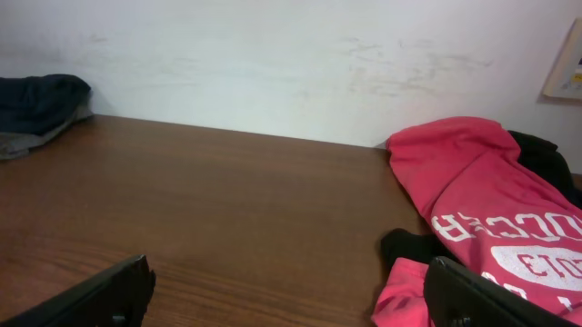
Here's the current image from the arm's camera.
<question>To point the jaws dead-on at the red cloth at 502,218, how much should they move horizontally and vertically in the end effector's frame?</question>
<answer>27.2cm to the right, 14.9cm down</answer>
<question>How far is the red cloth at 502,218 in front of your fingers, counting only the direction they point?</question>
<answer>24.1cm</answer>
